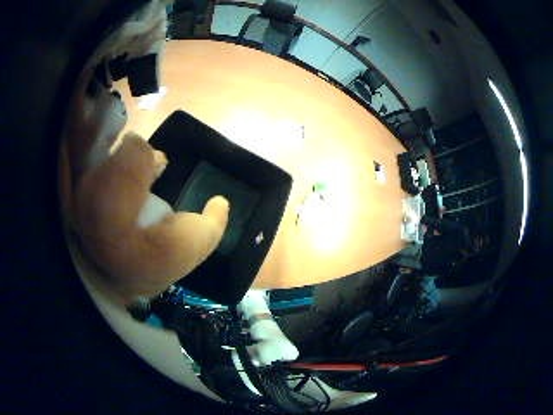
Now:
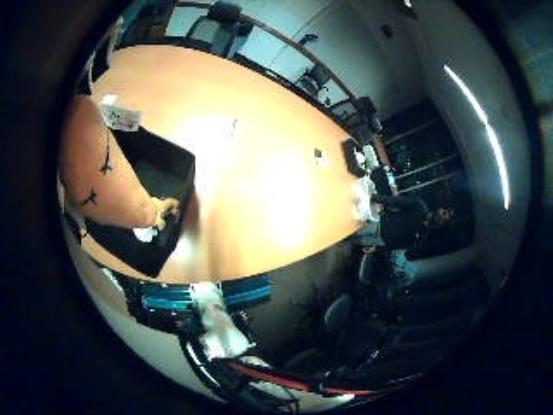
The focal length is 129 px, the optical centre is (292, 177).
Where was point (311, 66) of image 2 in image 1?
[364, 70]
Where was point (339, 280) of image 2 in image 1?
[364, 297]
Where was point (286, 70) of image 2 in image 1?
[338, 72]
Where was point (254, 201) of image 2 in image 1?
[317, 213]
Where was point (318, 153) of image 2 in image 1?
[377, 166]
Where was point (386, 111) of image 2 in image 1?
[437, 122]
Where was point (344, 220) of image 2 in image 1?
[392, 239]
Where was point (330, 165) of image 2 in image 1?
[386, 179]
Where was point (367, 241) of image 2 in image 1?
[406, 262]
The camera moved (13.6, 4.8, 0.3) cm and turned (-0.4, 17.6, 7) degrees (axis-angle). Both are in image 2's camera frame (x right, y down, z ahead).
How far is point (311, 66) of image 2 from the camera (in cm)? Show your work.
In image 1: (364, 70)
Lens distortion: too large to triangulate
Estimated depth ≈ 210.2 cm
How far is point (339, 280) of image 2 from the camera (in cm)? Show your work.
In image 1: (364, 297)
Lens distortion: too large to triangulate
Estimated depth ≈ 180.5 cm
